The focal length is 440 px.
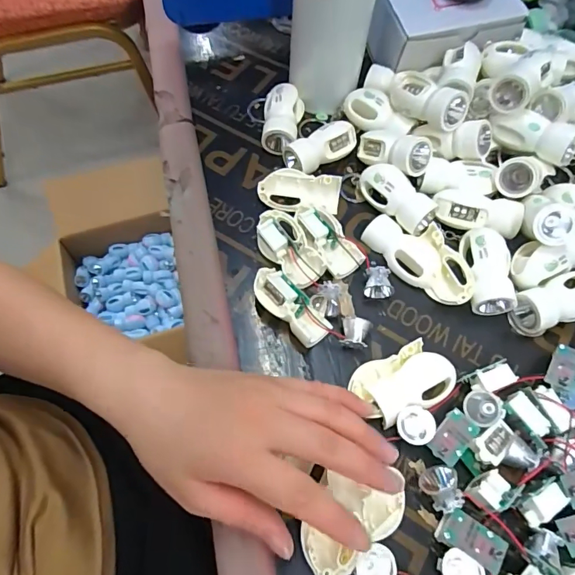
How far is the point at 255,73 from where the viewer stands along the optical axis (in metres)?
0.437

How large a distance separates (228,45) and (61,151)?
3.741 feet

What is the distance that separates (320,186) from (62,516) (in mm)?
313

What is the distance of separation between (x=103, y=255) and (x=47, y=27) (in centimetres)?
48.8

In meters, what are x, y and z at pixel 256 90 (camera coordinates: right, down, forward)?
(-0.030, -0.191, 0.428)

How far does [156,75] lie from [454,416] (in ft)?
1.258

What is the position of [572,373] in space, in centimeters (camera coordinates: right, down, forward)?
(18.9, 5.7, 29.6)

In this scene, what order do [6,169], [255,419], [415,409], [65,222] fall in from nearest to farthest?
[255,419]
[415,409]
[65,222]
[6,169]

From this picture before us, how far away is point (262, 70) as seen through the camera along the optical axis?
43.7 cm

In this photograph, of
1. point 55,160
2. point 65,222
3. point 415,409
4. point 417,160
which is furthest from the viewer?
point 55,160

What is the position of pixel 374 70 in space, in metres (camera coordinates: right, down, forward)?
(0.079, -0.199, 0.405)

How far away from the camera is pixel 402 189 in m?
0.345

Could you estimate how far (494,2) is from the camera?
38.7 centimetres

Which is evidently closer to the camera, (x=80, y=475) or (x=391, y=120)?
(x=80, y=475)

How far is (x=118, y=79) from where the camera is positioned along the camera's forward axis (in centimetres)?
123.7

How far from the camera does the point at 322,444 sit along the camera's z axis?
0.223 m

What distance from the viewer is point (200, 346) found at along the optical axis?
307 mm

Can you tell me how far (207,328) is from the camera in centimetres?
31.3

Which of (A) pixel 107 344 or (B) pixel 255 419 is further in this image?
(A) pixel 107 344

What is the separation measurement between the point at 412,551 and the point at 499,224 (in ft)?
0.780

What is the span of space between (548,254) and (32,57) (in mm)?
1108

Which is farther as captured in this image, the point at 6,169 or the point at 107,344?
the point at 6,169

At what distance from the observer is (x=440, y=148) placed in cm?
36.4
